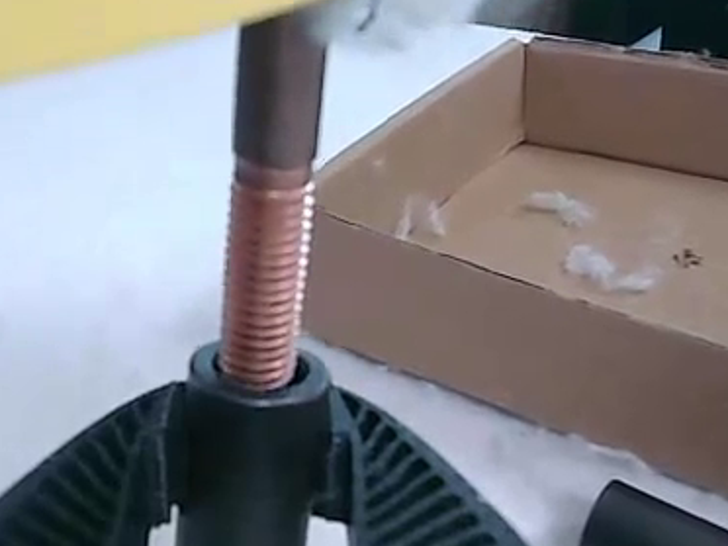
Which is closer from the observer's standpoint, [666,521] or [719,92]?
[666,521]

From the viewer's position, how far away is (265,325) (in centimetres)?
11.6

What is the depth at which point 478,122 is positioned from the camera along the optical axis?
0.323 meters

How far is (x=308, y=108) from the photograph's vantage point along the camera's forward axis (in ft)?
0.344

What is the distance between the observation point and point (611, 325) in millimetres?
197

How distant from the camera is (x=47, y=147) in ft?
1.185

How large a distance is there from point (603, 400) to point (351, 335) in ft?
0.225

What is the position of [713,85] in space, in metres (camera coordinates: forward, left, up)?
(0.318, -0.119, 0.064)

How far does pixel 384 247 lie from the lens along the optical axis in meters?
0.222

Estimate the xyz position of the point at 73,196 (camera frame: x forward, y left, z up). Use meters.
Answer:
(0.325, 0.110, 0.029)

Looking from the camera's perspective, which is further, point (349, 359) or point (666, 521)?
point (349, 359)

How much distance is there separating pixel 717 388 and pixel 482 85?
160 millimetres

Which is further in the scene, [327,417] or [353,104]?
[353,104]

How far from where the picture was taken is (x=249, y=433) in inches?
4.58

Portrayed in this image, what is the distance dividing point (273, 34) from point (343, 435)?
54 millimetres

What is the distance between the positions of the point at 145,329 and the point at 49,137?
15.1 centimetres

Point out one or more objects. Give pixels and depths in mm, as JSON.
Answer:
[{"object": "sleeve", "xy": [253, 503], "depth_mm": 121}]

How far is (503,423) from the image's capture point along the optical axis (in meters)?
0.221
